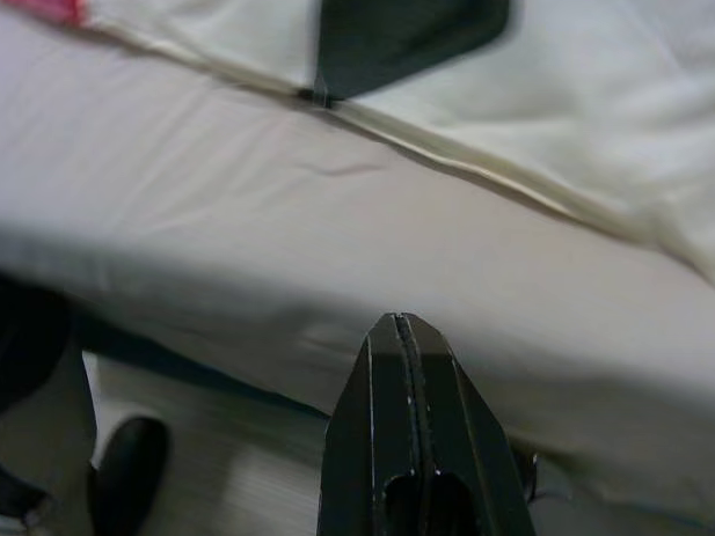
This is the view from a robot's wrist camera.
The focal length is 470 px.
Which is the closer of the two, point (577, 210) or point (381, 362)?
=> Point (381, 362) sits closer.
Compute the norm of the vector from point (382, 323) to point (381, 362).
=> It's about 1.5 centimetres.
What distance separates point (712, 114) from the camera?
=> It's about 15.2 centimetres away.
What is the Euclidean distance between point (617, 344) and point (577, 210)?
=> ~5.0 centimetres
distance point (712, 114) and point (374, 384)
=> Around 15.2 centimetres.
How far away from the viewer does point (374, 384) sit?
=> Looks like 7.7 centimetres.
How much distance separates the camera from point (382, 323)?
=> Point (382, 323) sits about 9.6 centimetres away.
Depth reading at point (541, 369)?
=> Estimated at 17.7 centimetres.
